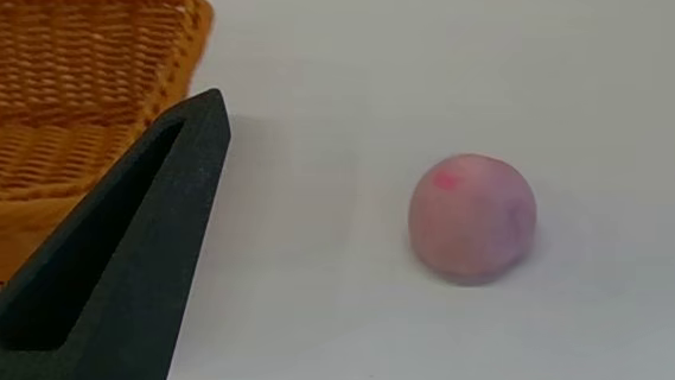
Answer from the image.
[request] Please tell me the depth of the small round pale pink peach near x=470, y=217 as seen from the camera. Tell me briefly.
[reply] Approximately 325 mm.
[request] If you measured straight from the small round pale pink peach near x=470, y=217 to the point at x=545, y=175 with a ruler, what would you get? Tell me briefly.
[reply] About 95 mm.
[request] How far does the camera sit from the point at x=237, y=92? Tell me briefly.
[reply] Roughly 491 mm from the viewpoint.
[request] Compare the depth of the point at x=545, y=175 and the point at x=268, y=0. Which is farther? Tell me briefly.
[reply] The point at x=268, y=0, by depth.
